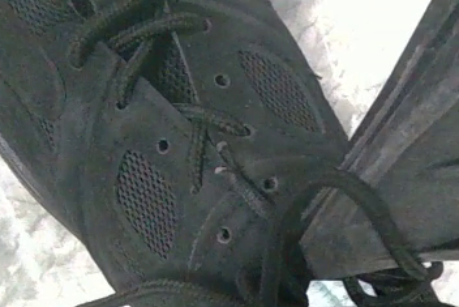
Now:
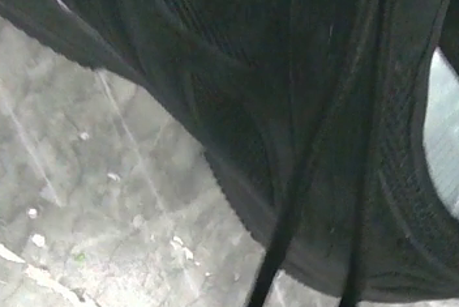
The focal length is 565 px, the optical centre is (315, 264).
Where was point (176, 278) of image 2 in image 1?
out of view
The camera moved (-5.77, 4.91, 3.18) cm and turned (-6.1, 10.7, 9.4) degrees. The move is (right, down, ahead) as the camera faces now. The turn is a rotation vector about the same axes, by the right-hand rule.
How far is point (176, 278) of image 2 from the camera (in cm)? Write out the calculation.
Same point in image 1: out of view, so can't triangulate
Depth by eye ≈ 20.5 cm
